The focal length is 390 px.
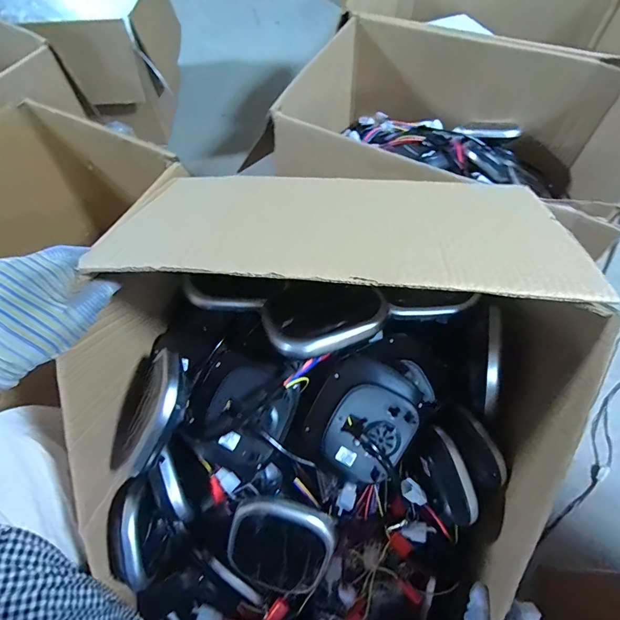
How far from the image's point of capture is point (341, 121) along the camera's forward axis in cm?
107.2

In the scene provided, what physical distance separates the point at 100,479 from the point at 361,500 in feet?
1.01

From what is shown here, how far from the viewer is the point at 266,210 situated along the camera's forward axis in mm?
456

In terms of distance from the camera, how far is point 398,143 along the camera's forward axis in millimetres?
854

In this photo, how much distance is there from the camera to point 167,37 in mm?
1377

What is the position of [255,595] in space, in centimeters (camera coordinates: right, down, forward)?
(-7.5, 38.8, 52.5)

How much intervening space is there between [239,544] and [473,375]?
1.055 feet

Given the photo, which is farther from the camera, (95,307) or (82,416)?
(82,416)

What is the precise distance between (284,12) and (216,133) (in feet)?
3.38

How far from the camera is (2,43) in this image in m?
0.99

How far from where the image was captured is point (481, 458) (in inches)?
17.62

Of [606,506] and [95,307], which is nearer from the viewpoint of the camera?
[95,307]

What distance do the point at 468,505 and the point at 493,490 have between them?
0.152 ft

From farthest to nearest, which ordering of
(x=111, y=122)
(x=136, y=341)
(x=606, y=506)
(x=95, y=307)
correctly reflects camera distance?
(x=111, y=122), (x=606, y=506), (x=136, y=341), (x=95, y=307)

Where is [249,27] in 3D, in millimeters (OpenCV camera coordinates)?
(-295, -1386, 1896)

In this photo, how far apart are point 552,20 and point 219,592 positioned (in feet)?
5.31

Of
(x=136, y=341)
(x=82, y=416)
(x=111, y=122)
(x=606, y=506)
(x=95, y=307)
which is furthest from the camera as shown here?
(x=111, y=122)

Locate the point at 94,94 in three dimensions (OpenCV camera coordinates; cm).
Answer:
(-64.4, -64.6, 115.7)

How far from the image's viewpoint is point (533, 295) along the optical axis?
0.28m

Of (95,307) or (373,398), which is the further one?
(373,398)

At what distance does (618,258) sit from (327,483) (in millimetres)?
1203

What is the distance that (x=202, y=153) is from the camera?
143.4 cm

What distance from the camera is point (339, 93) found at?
984mm
